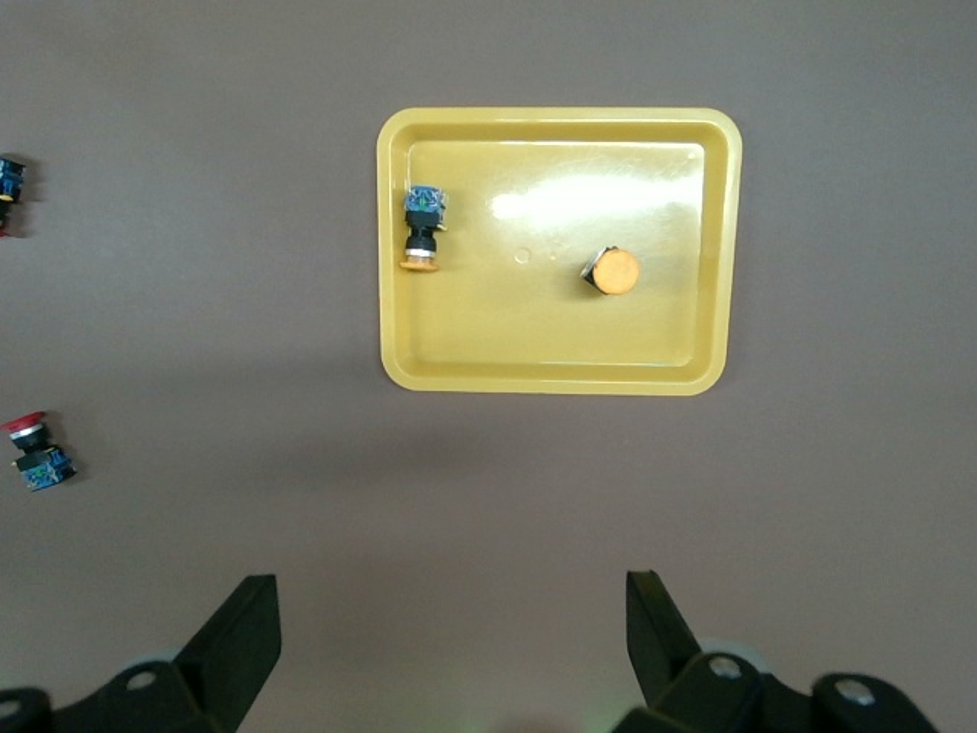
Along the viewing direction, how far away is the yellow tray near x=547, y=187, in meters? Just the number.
0.569
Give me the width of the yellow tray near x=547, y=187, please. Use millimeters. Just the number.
331
